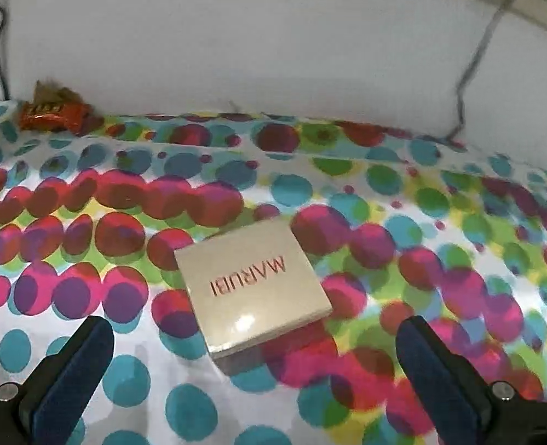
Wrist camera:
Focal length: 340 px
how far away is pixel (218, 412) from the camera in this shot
about 12.3 cm

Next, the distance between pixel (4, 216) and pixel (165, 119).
about 13.7 cm

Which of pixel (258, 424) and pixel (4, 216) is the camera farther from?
pixel (4, 216)

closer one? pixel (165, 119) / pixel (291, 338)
pixel (291, 338)

